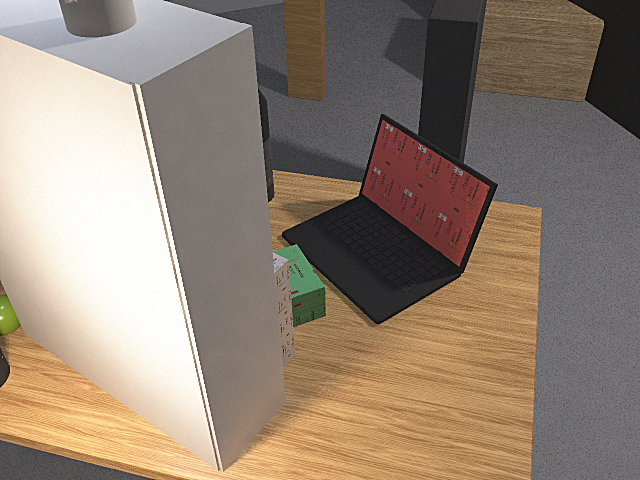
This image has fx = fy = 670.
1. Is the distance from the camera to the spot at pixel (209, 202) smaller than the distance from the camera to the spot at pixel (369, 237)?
yes
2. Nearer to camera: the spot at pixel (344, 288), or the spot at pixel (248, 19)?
the spot at pixel (344, 288)
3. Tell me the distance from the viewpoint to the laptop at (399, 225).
1.40m
